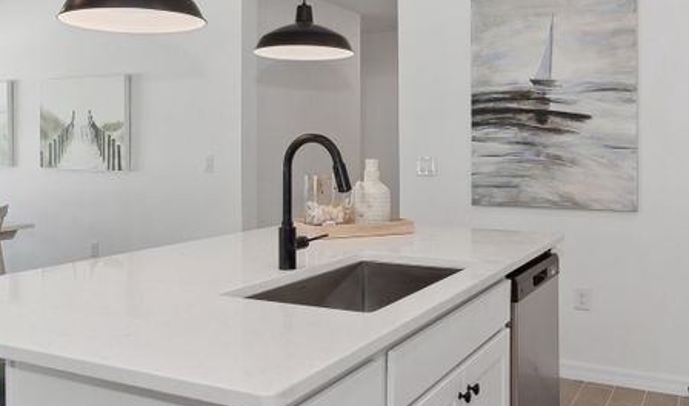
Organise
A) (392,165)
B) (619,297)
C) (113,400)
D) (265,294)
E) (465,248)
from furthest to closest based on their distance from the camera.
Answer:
(392,165) → (619,297) → (465,248) → (265,294) → (113,400)

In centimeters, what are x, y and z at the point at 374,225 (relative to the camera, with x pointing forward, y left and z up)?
(288, -12, -8)

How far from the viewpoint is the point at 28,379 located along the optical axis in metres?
1.44

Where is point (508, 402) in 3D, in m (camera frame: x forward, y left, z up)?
(2.29, -0.51, -0.62)

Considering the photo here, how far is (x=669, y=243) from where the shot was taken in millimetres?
3678

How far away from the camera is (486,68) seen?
402cm

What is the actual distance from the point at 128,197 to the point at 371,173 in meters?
3.14

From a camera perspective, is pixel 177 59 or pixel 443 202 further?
pixel 177 59

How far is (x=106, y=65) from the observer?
5.65 metres

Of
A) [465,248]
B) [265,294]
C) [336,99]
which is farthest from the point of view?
[336,99]

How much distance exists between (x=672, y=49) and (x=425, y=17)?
138 cm

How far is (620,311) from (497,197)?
87cm

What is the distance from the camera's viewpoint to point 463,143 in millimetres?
4177

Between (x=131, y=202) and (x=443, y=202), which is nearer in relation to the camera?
(x=443, y=202)

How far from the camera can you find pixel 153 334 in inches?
55.5

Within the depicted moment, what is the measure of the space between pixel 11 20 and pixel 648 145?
5.23m

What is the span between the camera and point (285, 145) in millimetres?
5616

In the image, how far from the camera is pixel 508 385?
7.49 ft

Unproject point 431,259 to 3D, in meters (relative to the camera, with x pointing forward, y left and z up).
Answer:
(2.31, -0.28, -0.17)

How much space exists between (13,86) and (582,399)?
16.9 ft

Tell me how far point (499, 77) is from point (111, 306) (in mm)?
2879

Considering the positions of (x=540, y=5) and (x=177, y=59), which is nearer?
(x=540, y=5)

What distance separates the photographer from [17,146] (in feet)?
20.3
